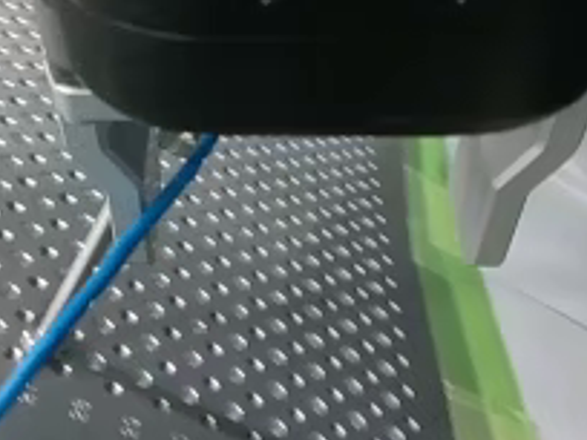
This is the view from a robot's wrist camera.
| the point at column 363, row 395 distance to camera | 0.402 metres |
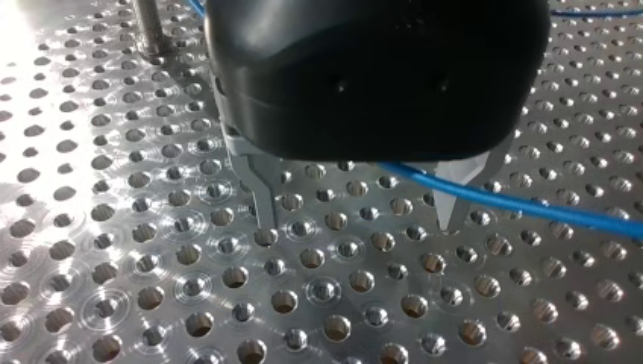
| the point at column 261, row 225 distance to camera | 0.170 metres |
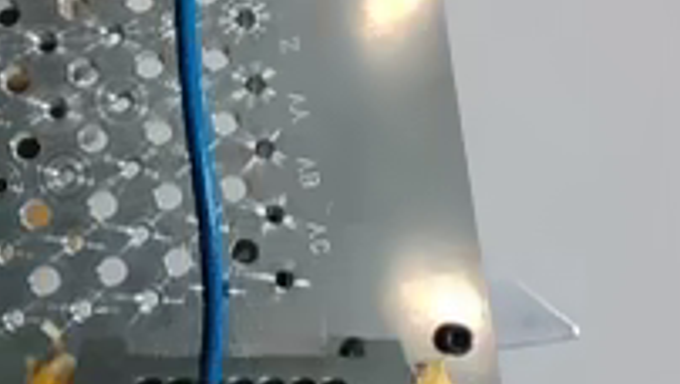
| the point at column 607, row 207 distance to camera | 0.352 metres |
